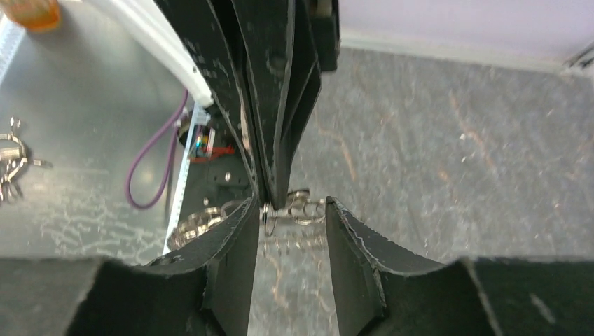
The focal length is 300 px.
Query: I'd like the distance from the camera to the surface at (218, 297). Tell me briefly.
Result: Roughly 0.069 m.
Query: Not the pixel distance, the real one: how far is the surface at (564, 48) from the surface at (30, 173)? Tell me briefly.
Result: approx 1.099 m
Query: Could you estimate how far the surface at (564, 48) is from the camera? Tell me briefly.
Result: Approximately 0.690 m.
